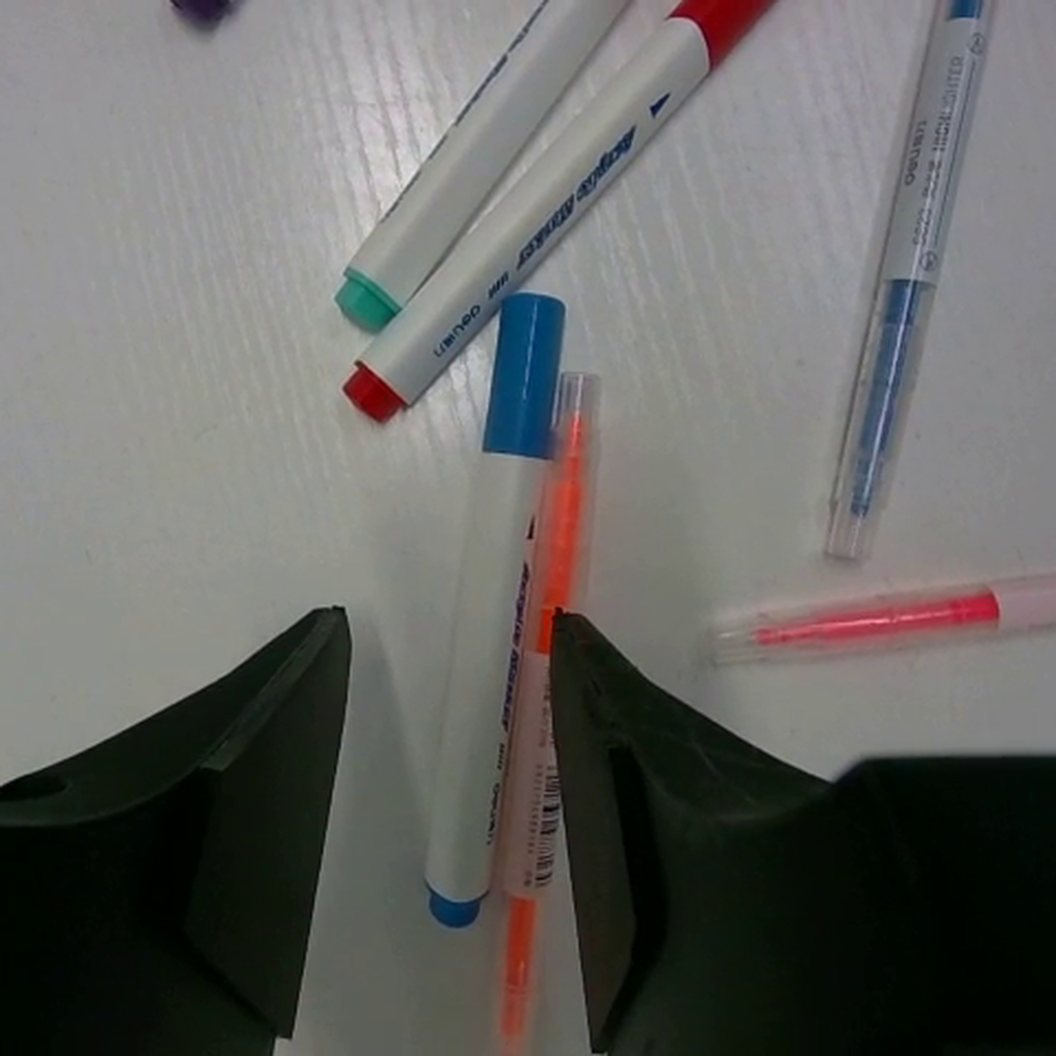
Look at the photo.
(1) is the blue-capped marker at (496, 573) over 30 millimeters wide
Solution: No
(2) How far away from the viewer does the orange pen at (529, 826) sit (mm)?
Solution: Approximately 170 millimeters.
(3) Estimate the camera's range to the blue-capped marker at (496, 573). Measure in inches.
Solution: Around 6.6 inches.
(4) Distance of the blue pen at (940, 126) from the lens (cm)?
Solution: I'd estimate 16.1 centimeters.
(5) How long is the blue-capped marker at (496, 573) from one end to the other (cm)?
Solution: I'd say 12.3 centimeters.
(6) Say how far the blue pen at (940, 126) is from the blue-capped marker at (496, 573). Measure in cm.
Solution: Around 11.9 centimeters.
